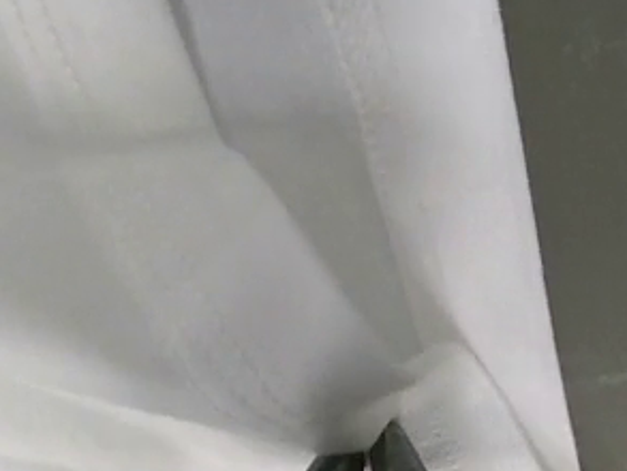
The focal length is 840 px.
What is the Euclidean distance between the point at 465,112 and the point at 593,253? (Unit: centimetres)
3.1 cm
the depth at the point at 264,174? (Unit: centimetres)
11.7 cm
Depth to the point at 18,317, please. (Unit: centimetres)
13.5 cm
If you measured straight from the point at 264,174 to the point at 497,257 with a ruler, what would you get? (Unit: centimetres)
3.6 cm
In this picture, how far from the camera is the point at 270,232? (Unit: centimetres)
12.2 cm
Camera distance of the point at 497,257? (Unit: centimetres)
12.3 cm
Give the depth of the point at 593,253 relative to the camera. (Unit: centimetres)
12.2 cm
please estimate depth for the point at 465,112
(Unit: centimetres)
11.1 cm
